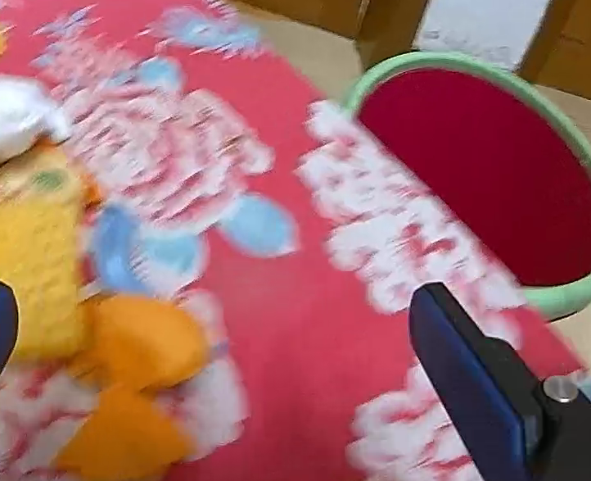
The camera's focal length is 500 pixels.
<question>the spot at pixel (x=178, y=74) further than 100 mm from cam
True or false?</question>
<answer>true</answer>
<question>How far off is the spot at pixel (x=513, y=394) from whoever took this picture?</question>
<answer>Approximately 80 mm.</answer>
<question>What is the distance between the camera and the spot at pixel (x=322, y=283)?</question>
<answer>The depth is 227 mm.</answer>
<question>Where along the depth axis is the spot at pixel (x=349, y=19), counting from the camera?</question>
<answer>The spot at pixel (x=349, y=19) sits about 1422 mm away.</answer>
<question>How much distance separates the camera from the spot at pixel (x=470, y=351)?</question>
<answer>The depth is 92 mm.</answer>
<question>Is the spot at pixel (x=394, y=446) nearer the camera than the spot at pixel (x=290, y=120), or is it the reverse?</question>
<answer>The spot at pixel (x=394, y=446) is closer to the camera.</answer>
